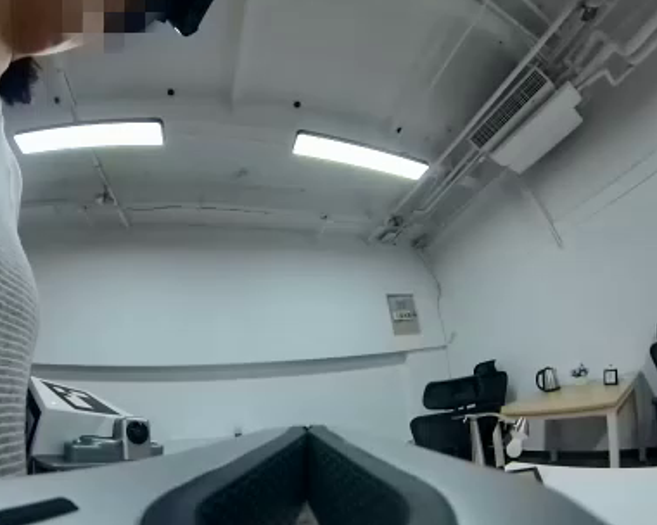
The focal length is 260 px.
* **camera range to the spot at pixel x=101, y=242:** 8.1 ft
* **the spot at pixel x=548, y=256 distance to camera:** 7.4 ft
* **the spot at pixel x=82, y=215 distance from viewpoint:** 7.8 ft
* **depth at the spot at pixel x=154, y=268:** 8.5 ft
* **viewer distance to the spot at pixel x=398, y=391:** 9.9 ft
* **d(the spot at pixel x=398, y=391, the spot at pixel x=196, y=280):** 9.2 ft
